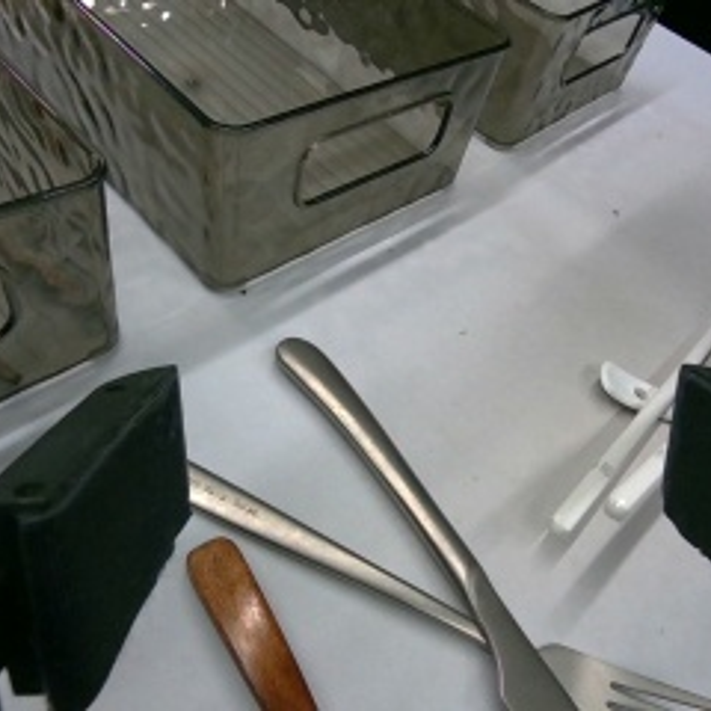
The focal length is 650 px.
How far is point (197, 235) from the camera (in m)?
0.241
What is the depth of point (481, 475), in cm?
23.2
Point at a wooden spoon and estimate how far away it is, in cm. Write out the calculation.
Pixel: (226, 585)
Endpoints: (226, 643), (273, 618)
Span in pixels = sqrt((273 - 226)^2 + (643 - 618)^2) = 53 px
Real span: about 1.4 cm
Distance from the camera = focal length * real span / span in pixels = 650 * 1.4 / 53 = 17.2 cm
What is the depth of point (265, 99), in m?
0.341
